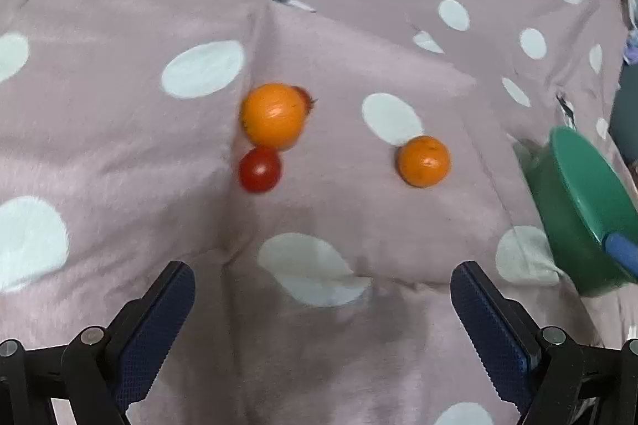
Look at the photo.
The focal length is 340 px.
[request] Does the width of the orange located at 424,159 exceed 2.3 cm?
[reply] Yes.
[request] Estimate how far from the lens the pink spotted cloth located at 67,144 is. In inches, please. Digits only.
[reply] 7.0
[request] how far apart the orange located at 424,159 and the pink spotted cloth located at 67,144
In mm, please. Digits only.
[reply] 262
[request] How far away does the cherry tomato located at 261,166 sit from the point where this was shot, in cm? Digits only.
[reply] 20.8
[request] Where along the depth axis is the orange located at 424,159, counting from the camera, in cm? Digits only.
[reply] 26.3
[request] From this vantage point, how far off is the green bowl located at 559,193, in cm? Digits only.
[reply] 25.6
